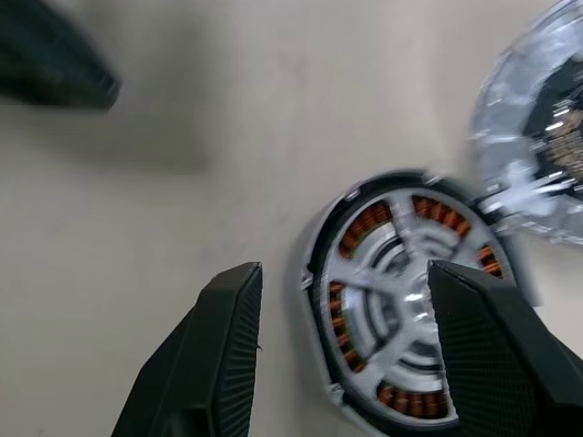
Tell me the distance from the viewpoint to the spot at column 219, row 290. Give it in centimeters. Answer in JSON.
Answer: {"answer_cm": 8.1}
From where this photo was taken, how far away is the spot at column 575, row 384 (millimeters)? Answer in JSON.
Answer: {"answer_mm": 60}
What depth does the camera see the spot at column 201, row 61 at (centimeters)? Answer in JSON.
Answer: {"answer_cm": 16.2}
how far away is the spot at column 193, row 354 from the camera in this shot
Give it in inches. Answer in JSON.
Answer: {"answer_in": 2.6}
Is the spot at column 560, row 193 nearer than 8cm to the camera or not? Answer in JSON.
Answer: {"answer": false}
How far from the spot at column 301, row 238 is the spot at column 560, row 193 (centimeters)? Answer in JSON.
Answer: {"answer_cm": 9.2}
